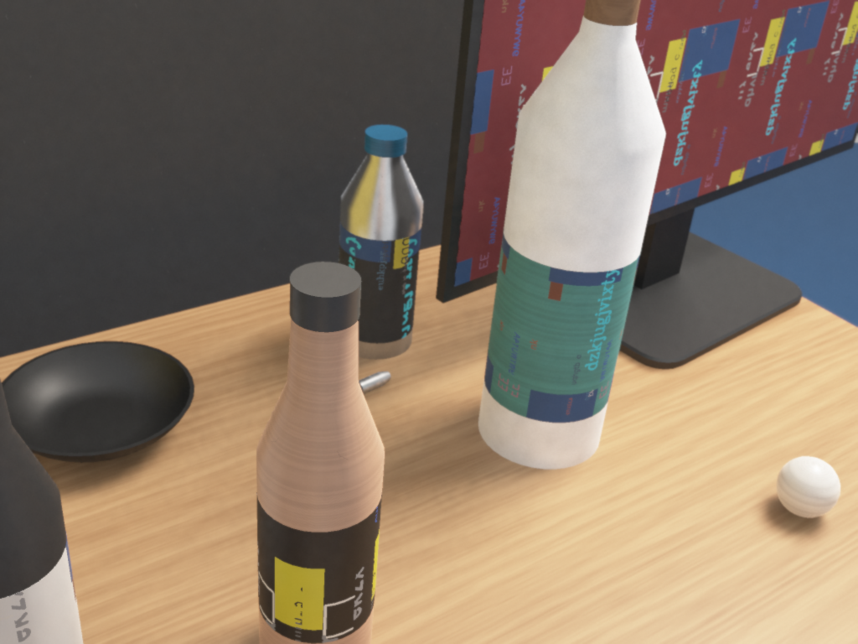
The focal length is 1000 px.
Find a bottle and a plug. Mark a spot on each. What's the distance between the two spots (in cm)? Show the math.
Bottle: pixel (383, 242), depth ~ 72.9 cm
Plug: pixel (374, 381), depth ~ 74.3 cm
Difference in the image plane ~ 10.2 cm
Depth difference = 74.3 - 72.9 = 1.4 cm
Total distance = sqrt(difference in the image plane**2 + depth difference**2) = sqrt(10.2**2 + 1.4**2) = 10.3 cm
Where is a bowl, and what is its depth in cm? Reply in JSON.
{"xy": [97, 400], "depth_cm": 70.6}
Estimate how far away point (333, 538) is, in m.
0.461
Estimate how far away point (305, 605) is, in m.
0.483
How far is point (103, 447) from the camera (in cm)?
66.4
